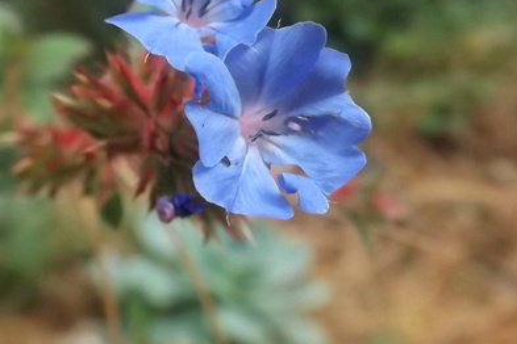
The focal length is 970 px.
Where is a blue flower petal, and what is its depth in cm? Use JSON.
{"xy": [316, 158], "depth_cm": 11.8}
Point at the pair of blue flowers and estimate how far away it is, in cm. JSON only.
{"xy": [245, 75], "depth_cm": 11.7}
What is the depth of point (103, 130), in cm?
12.7
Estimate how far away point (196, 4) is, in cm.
12.6
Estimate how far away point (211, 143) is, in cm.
11.1
